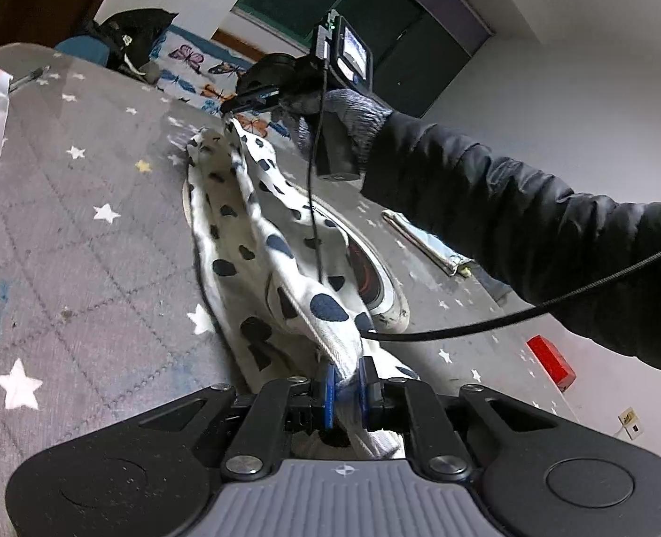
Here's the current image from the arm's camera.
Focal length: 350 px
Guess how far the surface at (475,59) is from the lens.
281.5 cm
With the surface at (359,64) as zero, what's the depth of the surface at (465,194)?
-6.5 cm
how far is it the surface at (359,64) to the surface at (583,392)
196.7 cm
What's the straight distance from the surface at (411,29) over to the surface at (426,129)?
315.0 cm
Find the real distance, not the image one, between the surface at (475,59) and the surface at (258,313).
364.3 cm
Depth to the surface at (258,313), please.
24.7 cm
